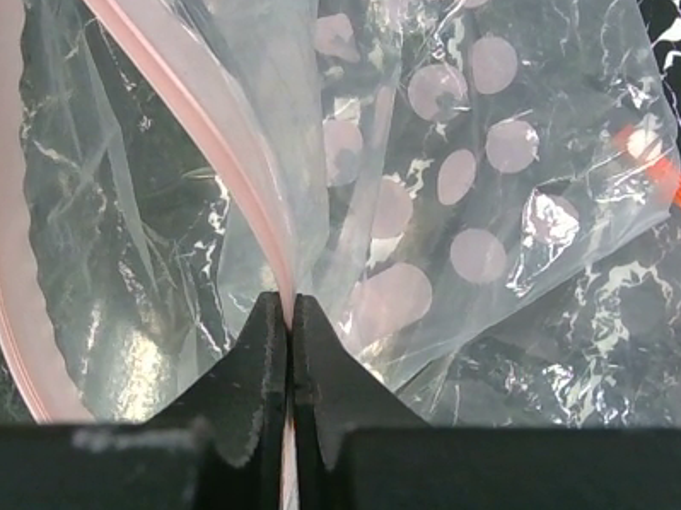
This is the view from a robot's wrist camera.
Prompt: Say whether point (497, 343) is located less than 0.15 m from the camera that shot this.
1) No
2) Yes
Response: 1

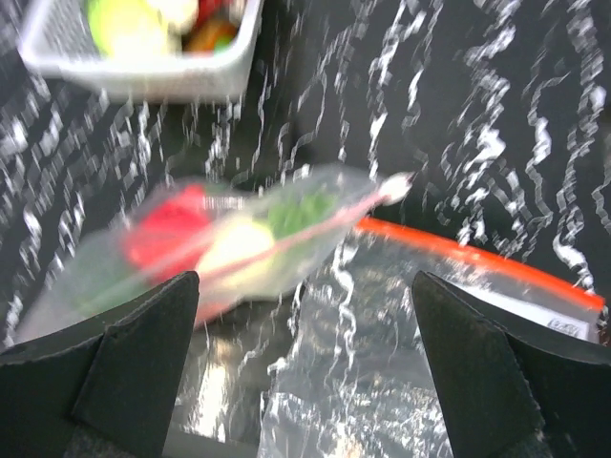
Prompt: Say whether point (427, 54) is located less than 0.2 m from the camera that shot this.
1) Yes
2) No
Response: 2

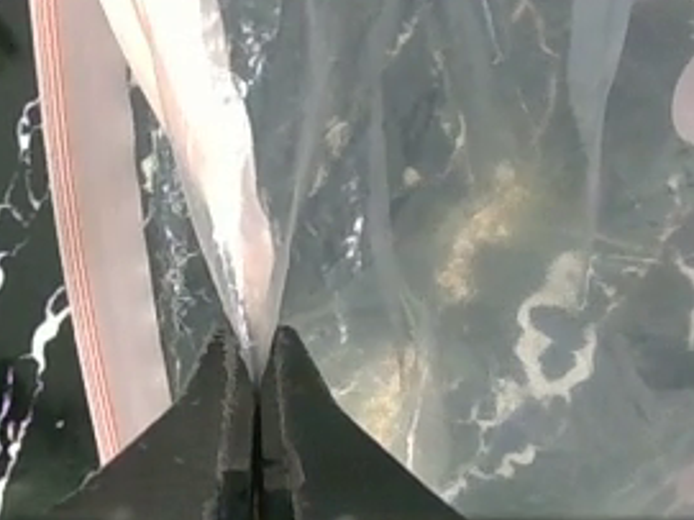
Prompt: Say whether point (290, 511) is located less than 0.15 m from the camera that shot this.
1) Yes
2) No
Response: 1

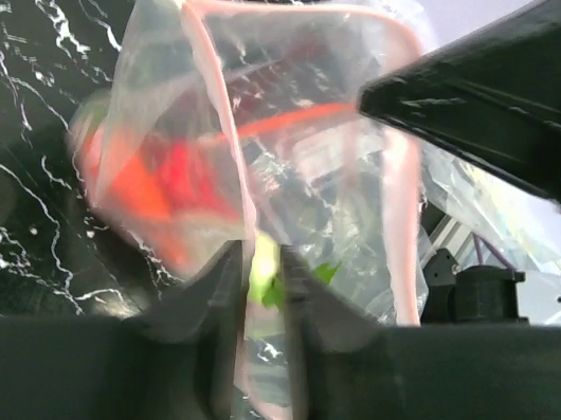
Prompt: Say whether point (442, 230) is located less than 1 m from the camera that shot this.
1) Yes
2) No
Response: 1

